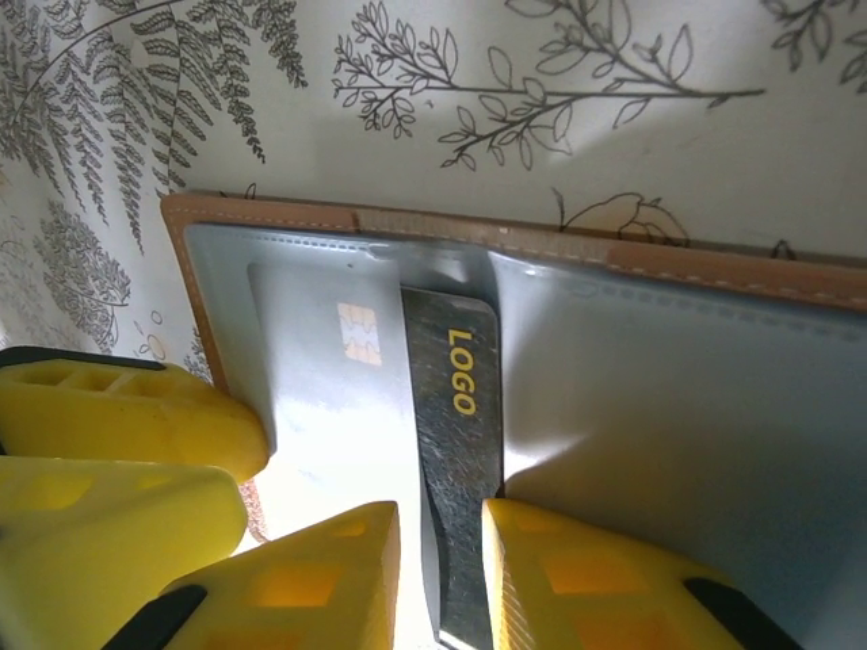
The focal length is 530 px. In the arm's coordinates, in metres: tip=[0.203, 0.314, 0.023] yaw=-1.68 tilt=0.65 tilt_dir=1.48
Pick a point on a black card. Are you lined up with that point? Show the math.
Black card: pixel (453, 337)
Where the gripper would land if lowered straight down: (469, 499)
Error right in the image ≈ -0.003 m
Error up in the image ≈ 0.034 m
Image right, in the arm's axes = (cos(yaw), sin(yaw)) = (cos(-1.68), sin(-1.68)) = (-0.109, -0.994)
Image up, in the arm's axes = (-sin(yaw), cos(yaw)) = (0.994, -0.109)
Move = error right × image right + error up × image up = -0.003 × (-0.109, -0.994) + 0.034 × (0.994, -0.109) = (0.034, -0.001) m
Target = tip + move = (0.203, 0.314) + (0.034, -0.001) = (0.237, 0.313) m
Length of the move = √(0.034² + (-0.001)²) = 0.034 m
Lined up (within 0.02 m)? 0.034 ≥ 0.02, so no
